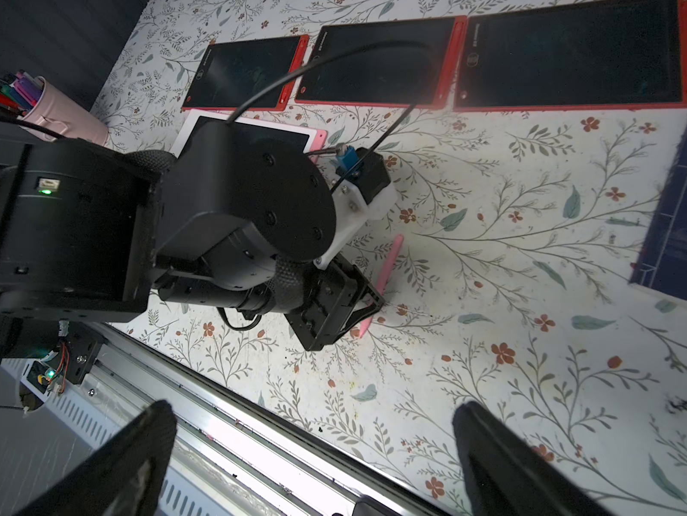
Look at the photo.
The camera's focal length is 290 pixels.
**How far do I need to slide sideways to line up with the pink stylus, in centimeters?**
right 9.0 cm

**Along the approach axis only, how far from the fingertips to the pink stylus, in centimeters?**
24.6 cm

